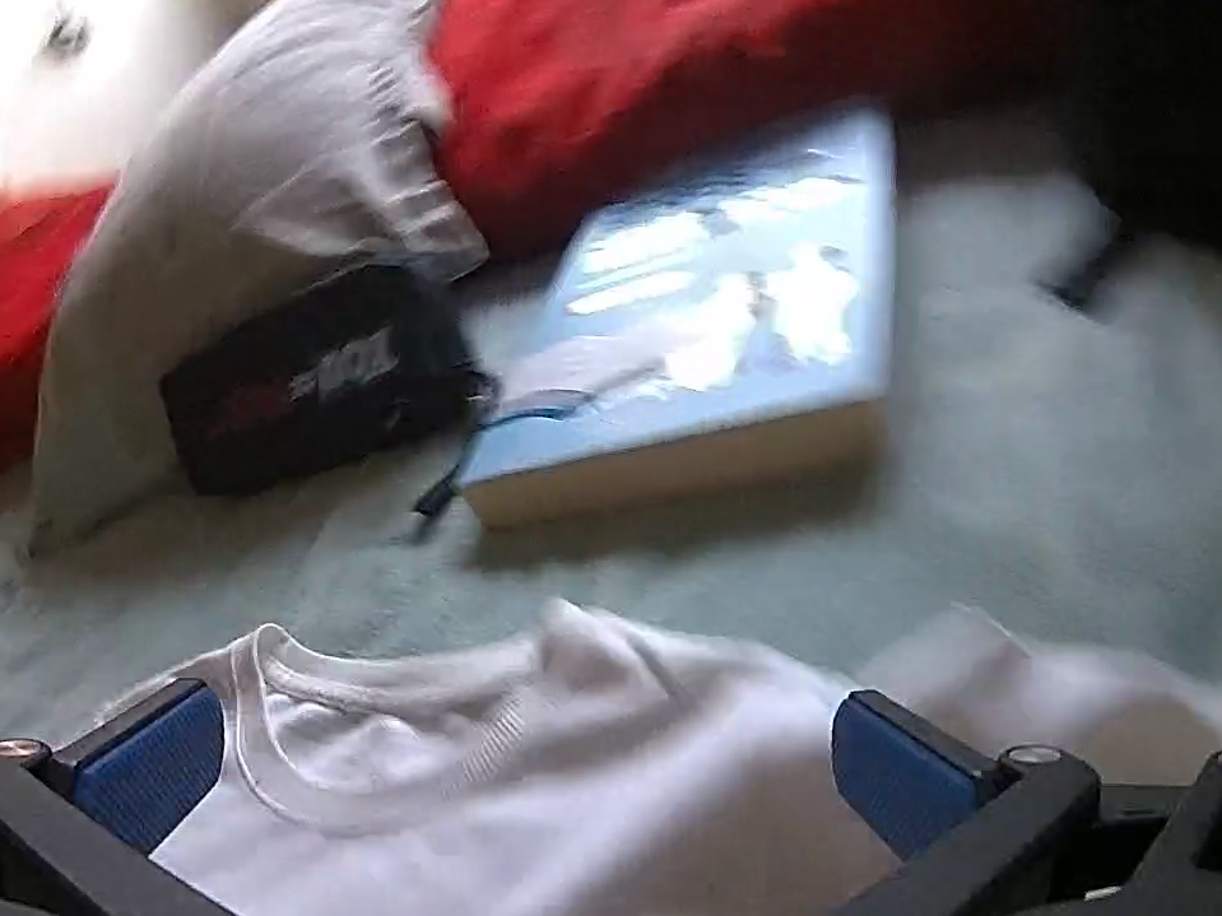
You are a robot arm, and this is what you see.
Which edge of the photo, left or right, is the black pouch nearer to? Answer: left
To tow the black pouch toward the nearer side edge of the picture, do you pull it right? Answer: no
